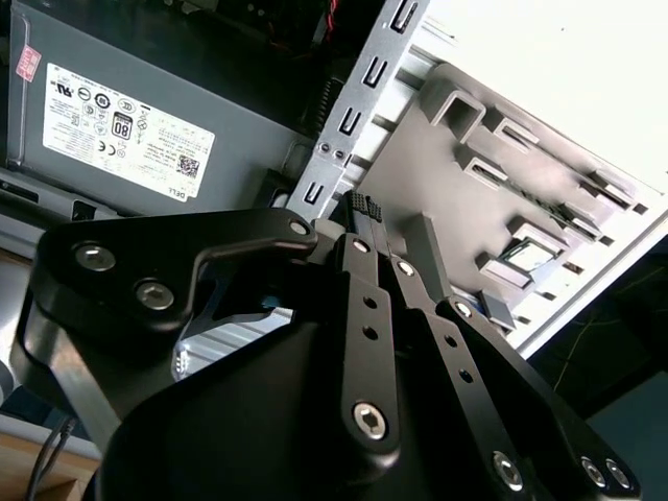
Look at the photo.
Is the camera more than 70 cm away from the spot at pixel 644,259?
Yes.

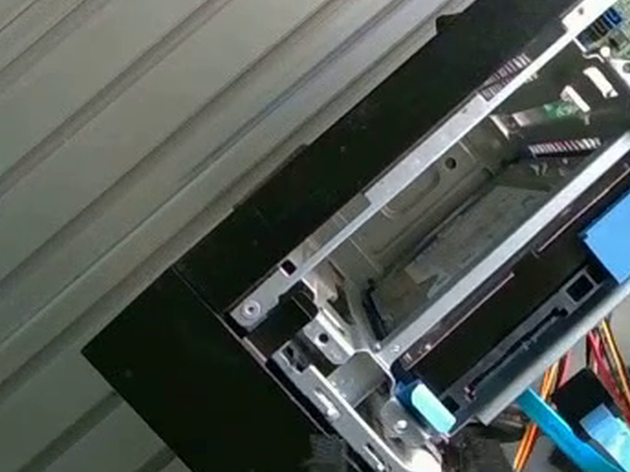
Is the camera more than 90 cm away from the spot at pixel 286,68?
No.

